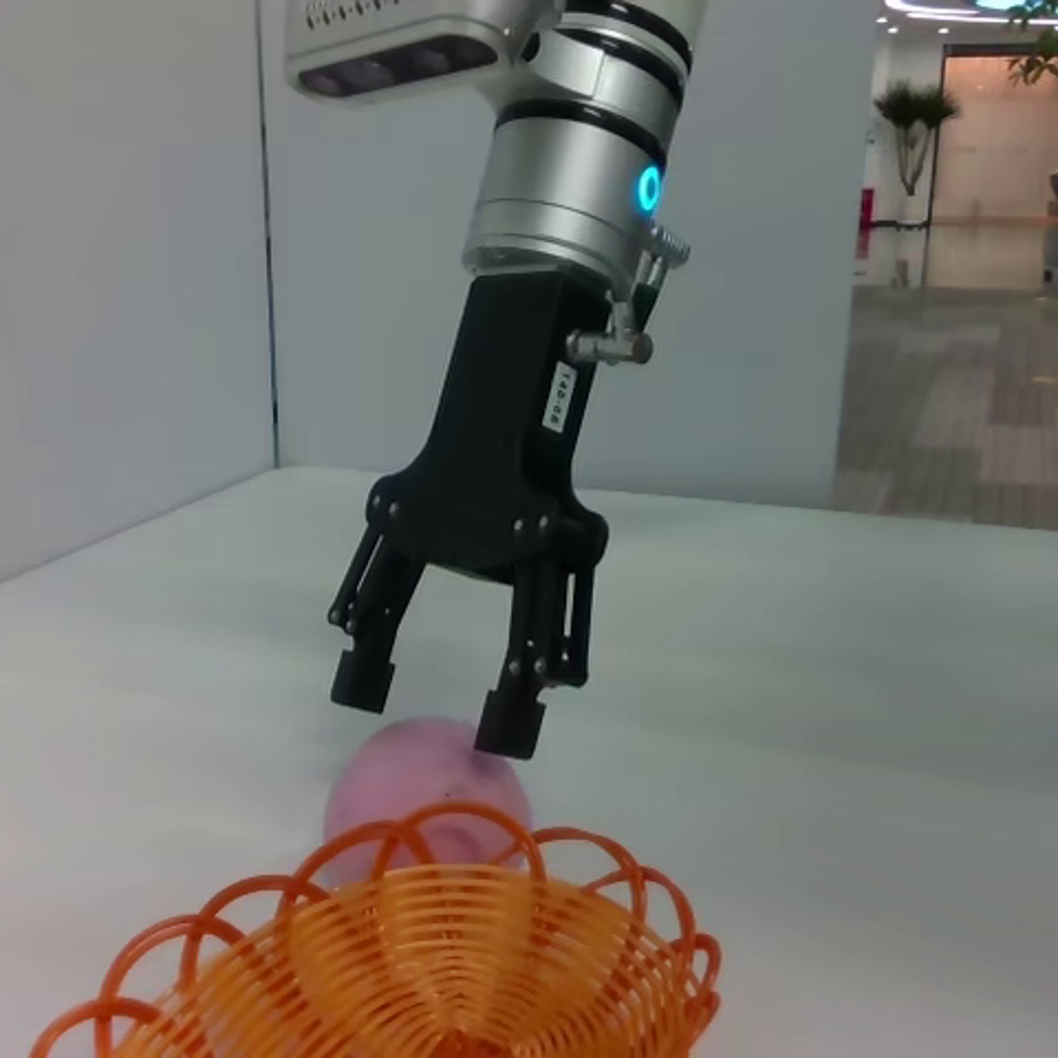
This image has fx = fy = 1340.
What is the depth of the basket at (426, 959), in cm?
31.0
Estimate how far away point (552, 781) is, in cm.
47.0
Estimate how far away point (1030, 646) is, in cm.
60.1
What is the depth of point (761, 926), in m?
0.38
